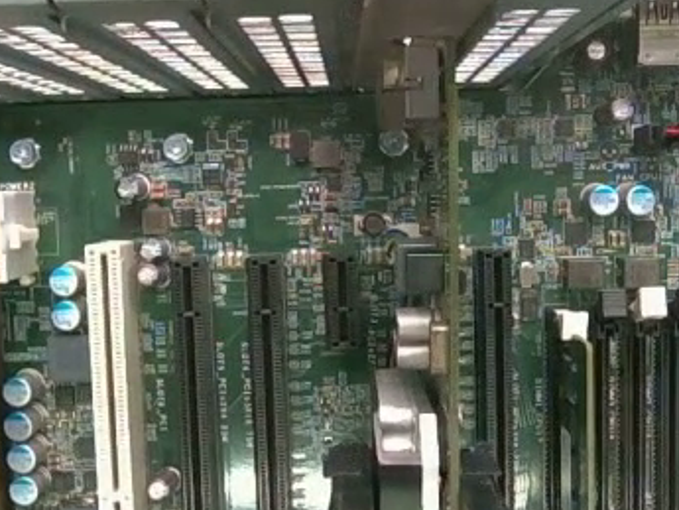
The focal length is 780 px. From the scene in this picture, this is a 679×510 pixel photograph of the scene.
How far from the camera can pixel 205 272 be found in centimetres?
21.1

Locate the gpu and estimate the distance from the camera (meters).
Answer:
[412,440], 0.136 meters

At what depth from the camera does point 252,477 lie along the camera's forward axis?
21.8 cm

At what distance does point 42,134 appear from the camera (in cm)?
21.2

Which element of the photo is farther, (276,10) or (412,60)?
(412,60)

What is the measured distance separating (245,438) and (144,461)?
0.028m

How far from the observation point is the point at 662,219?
8.26 inches

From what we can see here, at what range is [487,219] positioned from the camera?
0.211 meters

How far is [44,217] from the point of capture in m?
0.214

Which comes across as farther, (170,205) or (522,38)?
(170,205)

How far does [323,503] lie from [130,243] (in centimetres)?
8.9

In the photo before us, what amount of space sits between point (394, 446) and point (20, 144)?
138mm

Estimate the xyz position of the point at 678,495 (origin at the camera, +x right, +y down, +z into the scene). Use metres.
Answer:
(0.094, 0.067, 0.212)

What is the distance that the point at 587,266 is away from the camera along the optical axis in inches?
8.15

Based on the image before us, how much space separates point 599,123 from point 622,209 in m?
0.024

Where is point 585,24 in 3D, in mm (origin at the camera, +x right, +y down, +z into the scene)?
(41, -38, 127)

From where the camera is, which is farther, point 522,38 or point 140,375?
point 140,375

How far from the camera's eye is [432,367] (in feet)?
0.499
